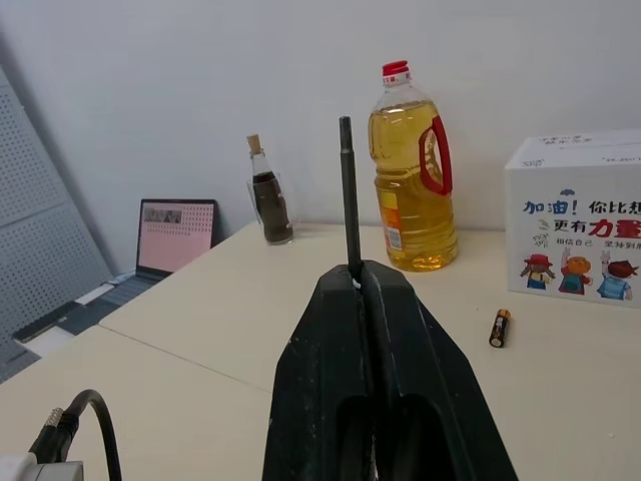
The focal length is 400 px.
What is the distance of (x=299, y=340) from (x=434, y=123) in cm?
45.9

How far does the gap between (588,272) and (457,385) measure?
0.434 m

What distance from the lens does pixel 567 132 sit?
501 millimetres

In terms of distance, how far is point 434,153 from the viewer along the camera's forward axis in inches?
19.43

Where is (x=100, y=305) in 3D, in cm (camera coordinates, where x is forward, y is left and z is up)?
(106.5, 58.6, -17.4)

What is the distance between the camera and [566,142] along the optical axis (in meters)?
0.448

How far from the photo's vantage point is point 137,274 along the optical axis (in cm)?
118.6

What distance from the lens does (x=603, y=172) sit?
363mm

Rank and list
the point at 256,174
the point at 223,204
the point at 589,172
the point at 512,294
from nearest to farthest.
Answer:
1. the point at 589,172
2. the point at 512,294
3. the point at 256,174
4. the point at 223,204

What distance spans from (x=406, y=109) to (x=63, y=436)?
450 millimetres

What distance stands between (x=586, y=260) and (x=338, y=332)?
17.09 inches

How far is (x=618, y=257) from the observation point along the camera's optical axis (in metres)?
0.387

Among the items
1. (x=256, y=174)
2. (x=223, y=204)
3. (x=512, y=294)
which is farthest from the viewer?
(x=223, y=204)

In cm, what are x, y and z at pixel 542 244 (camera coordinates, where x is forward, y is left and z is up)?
(42.3, -24.4, -0.3)

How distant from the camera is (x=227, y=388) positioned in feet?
1.426

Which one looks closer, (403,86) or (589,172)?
(589,172)

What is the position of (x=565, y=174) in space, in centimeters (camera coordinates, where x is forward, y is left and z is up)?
(38.1, -24.3, 6.5)

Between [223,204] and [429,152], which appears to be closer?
[429,152]

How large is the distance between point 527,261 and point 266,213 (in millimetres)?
443

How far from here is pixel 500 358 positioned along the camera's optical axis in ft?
1.242

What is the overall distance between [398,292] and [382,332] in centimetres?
1.0

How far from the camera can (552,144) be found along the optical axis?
17.71 inches
